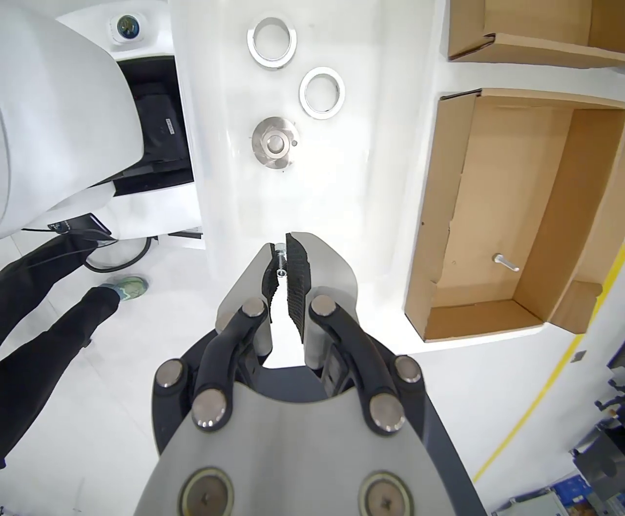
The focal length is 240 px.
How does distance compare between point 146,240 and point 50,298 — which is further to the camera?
point 50,298

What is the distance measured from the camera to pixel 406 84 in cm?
25.2

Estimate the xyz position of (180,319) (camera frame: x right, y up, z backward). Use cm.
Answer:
(-65.6, -38.0, -130.3)

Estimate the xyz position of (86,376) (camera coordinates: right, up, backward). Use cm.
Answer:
(-138.1, -82.1, -147.4)

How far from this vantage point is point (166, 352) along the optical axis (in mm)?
1401

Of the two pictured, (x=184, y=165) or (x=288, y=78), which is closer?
(x=288, y=78)

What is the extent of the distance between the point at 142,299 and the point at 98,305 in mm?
203

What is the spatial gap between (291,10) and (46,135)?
252 millimetres

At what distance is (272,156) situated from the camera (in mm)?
260

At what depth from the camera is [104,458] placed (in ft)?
6.252

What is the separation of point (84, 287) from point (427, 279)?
1.559 m

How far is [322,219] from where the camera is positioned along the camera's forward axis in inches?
12.65

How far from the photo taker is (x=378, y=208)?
0.318 meters

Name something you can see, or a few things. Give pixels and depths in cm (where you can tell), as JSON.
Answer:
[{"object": "rings", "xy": [271, 43]}, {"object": "small threaded bolt", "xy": [280, 267], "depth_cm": 12.5}]

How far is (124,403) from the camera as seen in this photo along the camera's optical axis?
1593 mm

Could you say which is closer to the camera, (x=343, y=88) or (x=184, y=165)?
(x=343, y=88)

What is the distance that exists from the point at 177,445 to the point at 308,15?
330mm

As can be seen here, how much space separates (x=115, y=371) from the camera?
57.39 inches
